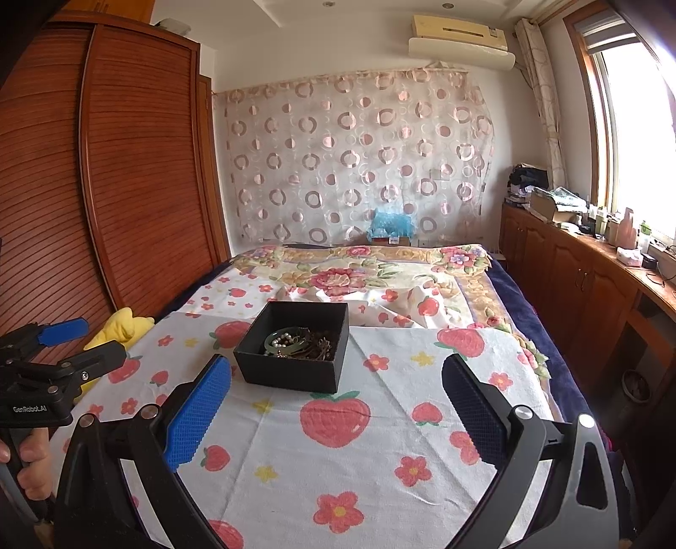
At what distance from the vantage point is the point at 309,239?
2.251 metres

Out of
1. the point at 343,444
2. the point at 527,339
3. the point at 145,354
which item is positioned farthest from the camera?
the point at 527,339

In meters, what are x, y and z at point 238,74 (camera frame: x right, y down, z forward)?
(-0.882, -1.892, 1.641)

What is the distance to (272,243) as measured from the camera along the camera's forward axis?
232.2 centimetres

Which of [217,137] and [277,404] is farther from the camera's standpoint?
[217,137]

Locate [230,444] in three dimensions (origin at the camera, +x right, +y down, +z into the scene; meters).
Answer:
(-0.119, 0.178, 0.232)

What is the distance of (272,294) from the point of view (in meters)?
1.122

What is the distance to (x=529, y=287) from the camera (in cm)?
144.6

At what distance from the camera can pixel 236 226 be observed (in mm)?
2294

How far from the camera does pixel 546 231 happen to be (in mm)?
1219

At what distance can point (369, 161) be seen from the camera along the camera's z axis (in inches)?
74.46

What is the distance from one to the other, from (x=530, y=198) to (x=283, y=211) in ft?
6.562

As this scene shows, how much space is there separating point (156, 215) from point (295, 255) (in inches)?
31.57

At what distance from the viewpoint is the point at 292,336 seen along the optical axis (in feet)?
1.310

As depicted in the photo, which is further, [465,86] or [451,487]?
[465,86]

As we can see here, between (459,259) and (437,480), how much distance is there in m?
1.250

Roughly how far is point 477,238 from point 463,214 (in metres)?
0.258

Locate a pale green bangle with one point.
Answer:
(282,343)
